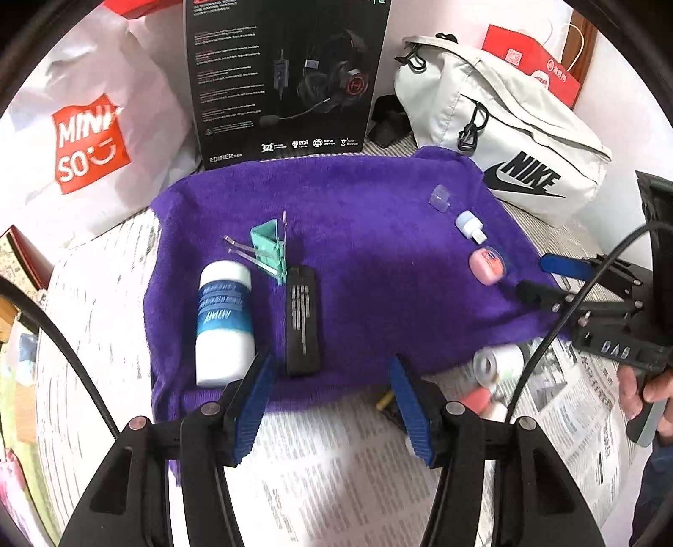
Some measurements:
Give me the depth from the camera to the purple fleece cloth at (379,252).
Close to 221 mm.
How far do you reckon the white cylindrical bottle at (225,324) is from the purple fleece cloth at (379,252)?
Somewhere around 140 mm.
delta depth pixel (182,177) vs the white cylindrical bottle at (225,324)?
Estimated 122 mm.
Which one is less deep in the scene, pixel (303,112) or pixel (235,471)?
Pixel (235,471) is closer to the camera.
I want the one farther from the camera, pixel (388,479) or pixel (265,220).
Pixel (265,220).
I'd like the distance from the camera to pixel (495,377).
Pixel (495,377) sits about 145 mm away.
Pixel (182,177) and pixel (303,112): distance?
It's about 161 mm.
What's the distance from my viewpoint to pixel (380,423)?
It's roughly 146 mm from the lens.
